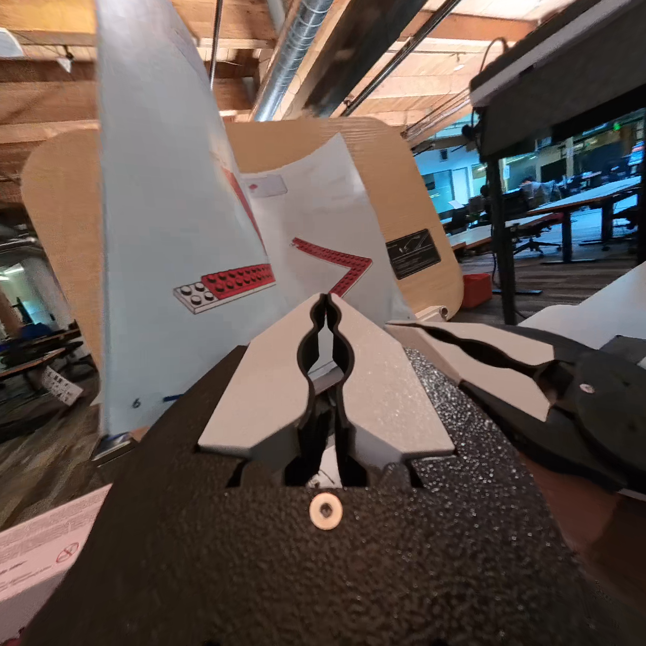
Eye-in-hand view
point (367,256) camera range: 9.7in
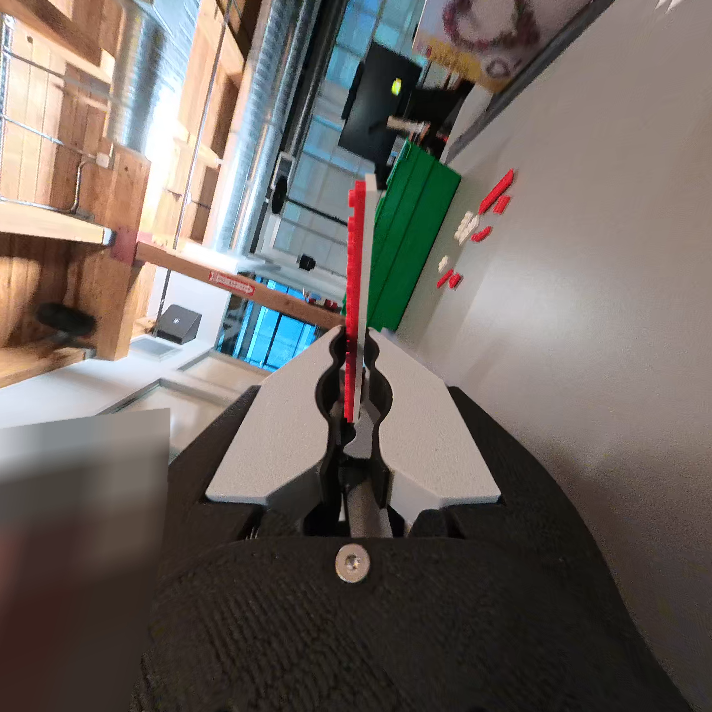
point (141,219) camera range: 111.6in
